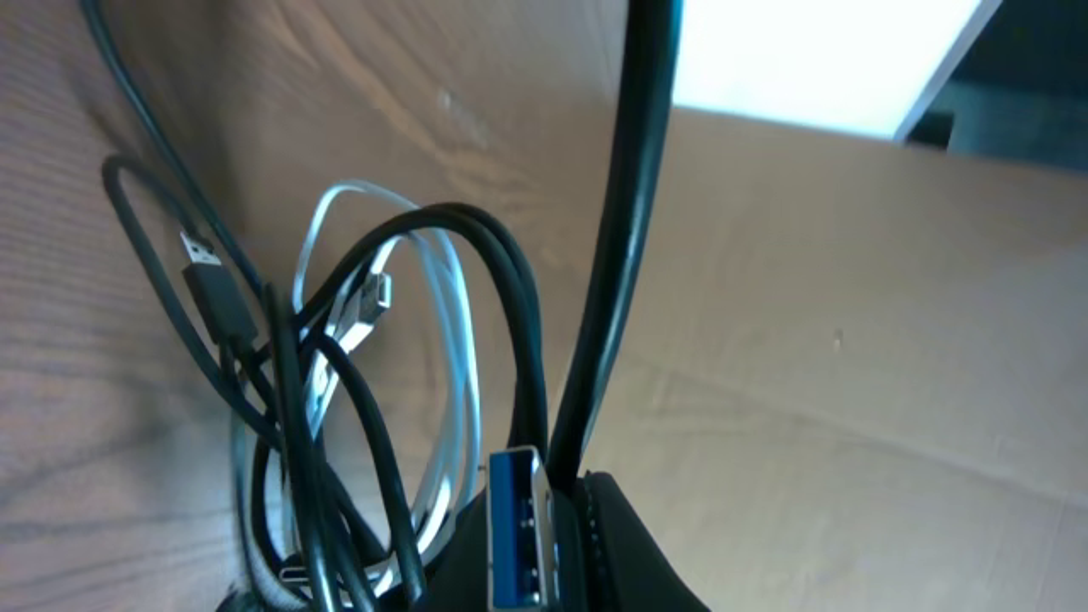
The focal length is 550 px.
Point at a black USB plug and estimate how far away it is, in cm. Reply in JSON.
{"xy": [213, 288], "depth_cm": 24.7}
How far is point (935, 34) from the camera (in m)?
0.595
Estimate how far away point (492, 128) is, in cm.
46.1
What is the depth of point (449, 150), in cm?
41.3
